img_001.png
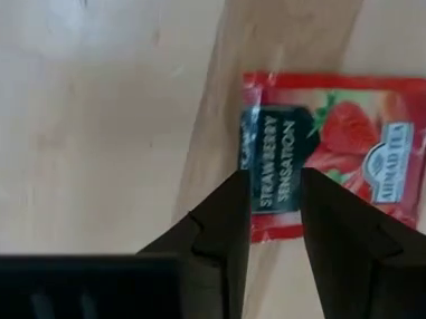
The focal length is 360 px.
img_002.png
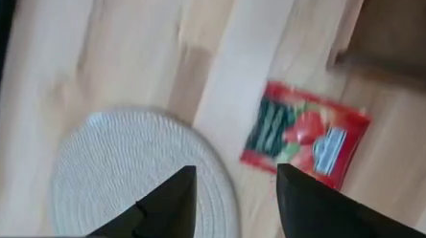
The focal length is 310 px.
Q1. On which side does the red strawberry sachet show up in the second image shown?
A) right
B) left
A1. A

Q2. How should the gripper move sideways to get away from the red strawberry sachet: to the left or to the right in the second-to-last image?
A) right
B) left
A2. B

